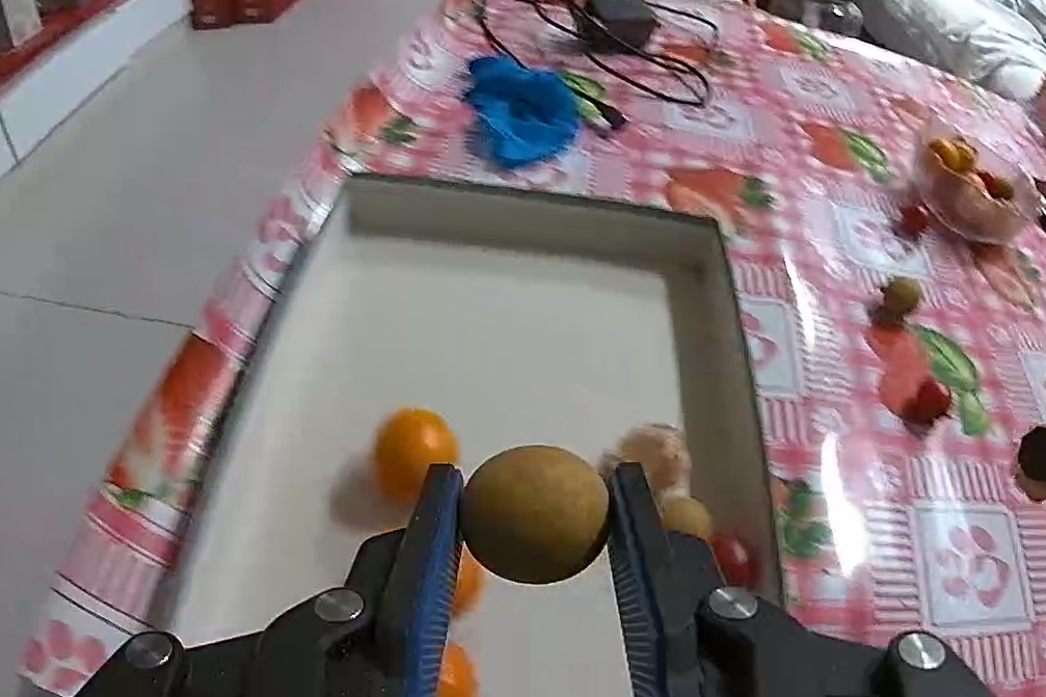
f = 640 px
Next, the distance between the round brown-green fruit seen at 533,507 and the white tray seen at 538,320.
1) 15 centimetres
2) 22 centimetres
2
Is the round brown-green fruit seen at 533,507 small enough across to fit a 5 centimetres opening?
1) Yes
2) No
1
